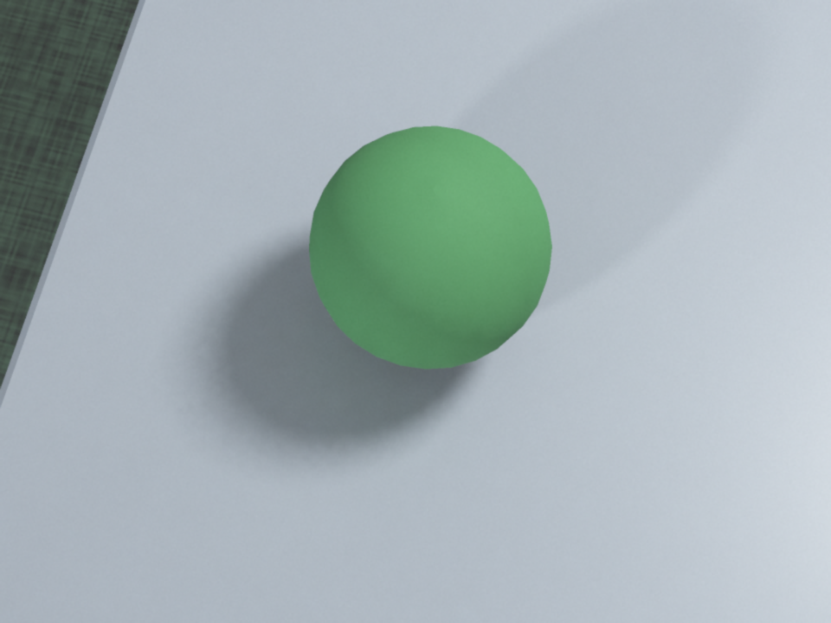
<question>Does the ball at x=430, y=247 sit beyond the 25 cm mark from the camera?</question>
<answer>Yes.</answer>
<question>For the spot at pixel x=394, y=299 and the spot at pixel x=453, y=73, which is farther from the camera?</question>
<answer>The spot at pixel x=453, y=73 is further away.</answer>
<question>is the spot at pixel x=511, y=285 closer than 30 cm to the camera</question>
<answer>No.</answer>
